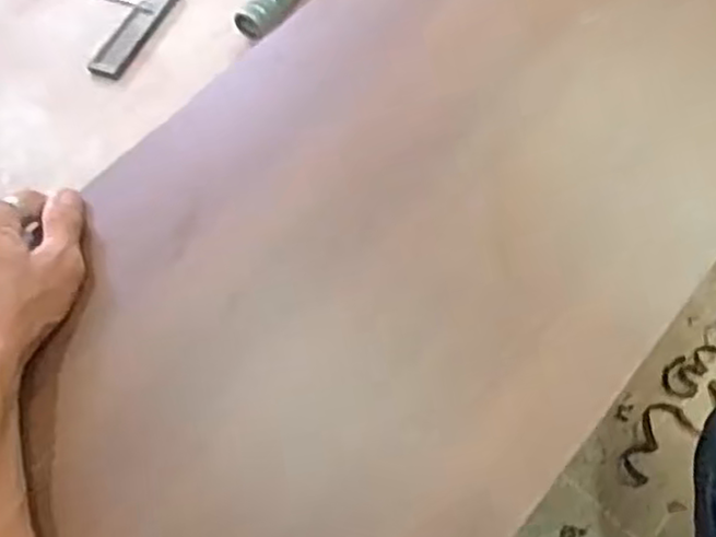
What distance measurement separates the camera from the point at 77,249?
44.3cm

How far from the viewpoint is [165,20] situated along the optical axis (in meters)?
0.618

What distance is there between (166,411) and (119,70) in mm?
339

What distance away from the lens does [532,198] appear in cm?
41.2

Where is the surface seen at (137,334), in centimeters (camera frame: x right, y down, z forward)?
(-11.6, 3.5, 39.6)

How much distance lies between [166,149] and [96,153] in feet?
0.327

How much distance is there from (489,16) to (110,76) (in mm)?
304

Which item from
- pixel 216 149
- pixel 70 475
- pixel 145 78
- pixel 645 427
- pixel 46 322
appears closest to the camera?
pixel 70 475

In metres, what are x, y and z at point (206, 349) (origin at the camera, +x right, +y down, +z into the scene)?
(-0.078, 0.042, 0.383)

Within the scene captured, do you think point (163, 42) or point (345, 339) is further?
point (163, 42)

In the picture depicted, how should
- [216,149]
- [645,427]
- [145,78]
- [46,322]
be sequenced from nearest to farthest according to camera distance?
1. [46,322]
2. [216,149]
3. [145,78]
4. [645,427]

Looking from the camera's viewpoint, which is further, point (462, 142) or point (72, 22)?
point (72, 22)

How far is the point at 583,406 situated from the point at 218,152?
274 mm

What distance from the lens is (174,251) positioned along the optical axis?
0.427 meters

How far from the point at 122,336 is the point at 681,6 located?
0.401 m

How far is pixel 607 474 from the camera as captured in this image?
75.3 cm

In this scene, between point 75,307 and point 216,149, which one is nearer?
point 75,307

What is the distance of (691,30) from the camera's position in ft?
1.477

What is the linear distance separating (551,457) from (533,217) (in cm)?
13.5

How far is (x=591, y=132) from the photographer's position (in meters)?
0.428

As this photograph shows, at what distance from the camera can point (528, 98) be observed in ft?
1.480

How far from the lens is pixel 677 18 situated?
1.494 feet

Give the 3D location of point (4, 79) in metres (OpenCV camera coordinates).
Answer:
(-0.280, -0.151, 0.607)
